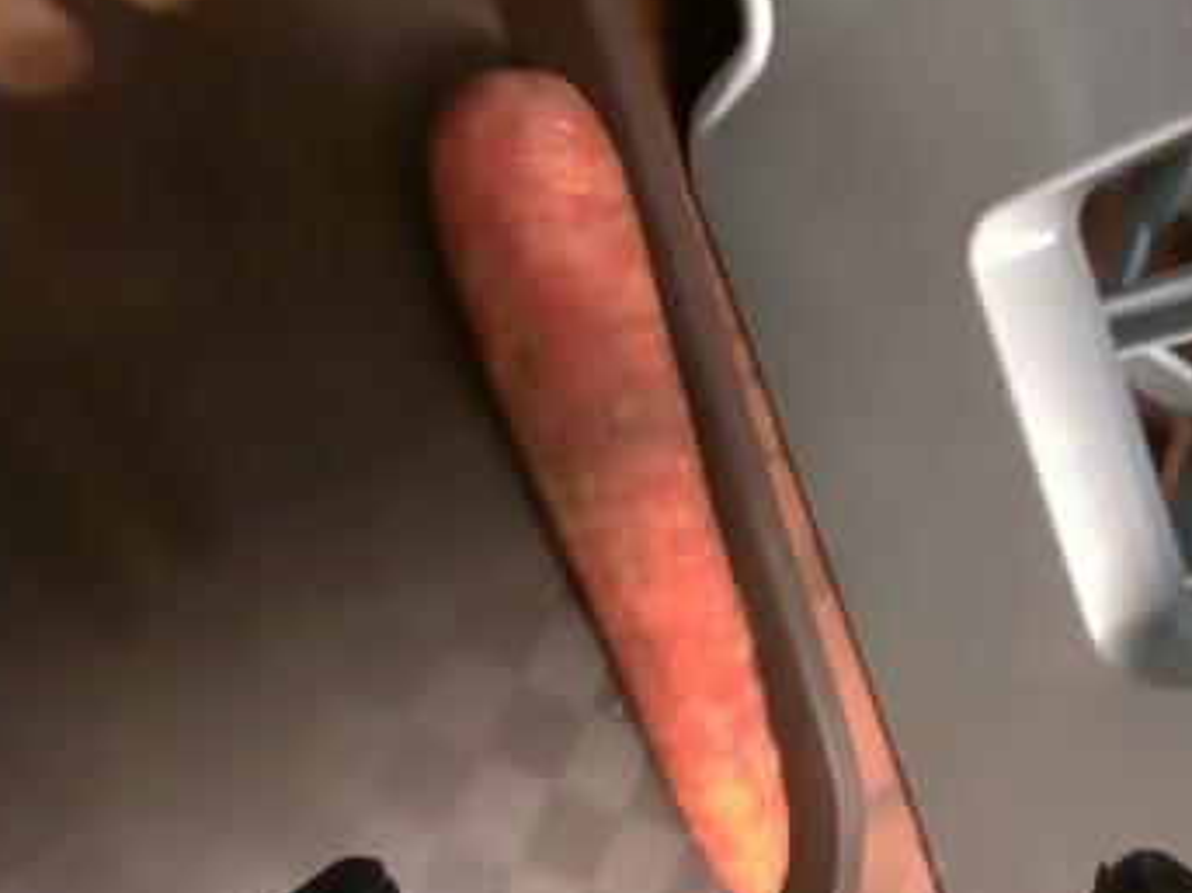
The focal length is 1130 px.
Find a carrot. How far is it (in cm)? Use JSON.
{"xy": [536, 217], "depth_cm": 15.1}
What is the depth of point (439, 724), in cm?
16.6
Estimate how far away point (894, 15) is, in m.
0.14
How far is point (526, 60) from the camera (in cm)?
17.5
